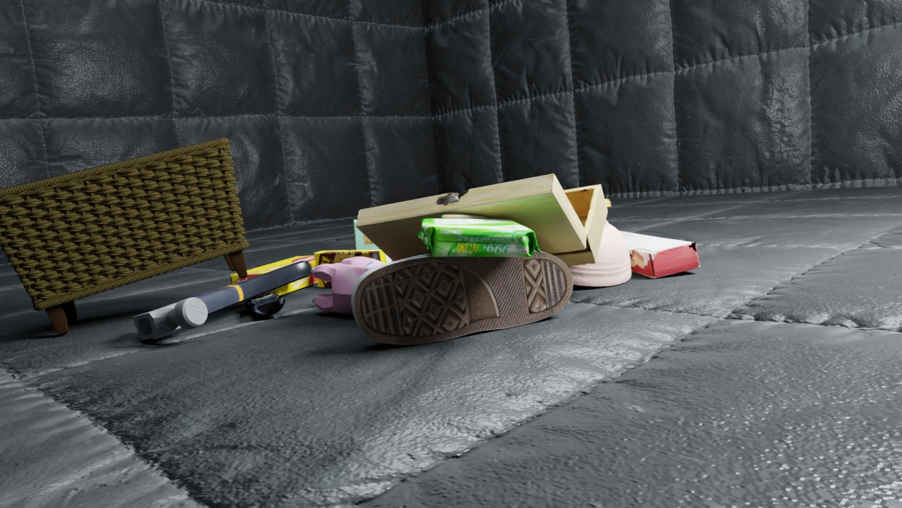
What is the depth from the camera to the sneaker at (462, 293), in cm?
71.7
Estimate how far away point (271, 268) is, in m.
1.117
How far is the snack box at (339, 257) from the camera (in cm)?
106.6
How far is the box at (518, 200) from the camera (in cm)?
81.9
